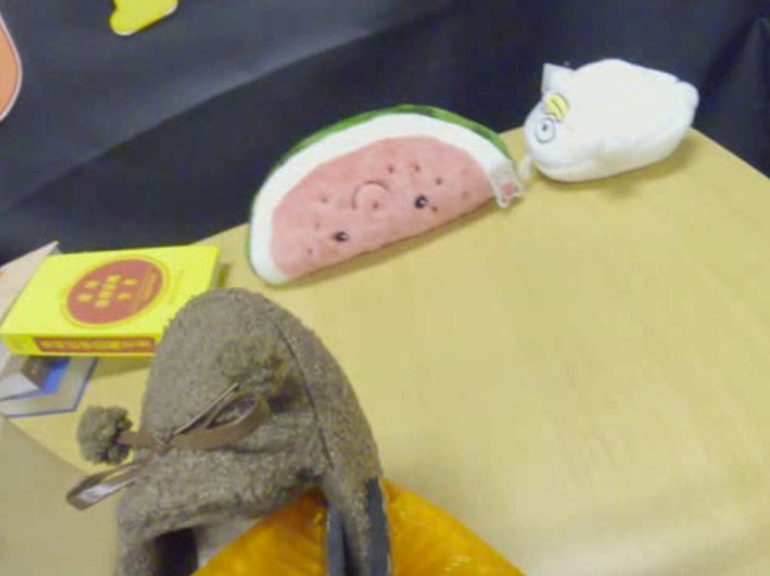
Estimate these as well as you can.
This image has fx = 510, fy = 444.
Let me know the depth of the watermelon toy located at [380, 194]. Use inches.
I'd estimate 20.5 in.

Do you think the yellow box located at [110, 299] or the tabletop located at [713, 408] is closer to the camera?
The tabletop is nearer the lens.

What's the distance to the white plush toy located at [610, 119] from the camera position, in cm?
I'd say 47.4 cm.

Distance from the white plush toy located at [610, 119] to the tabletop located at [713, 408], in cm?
That's roughly 34.1 cm.

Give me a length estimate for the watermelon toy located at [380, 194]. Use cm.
About 28.3 cm, I think.

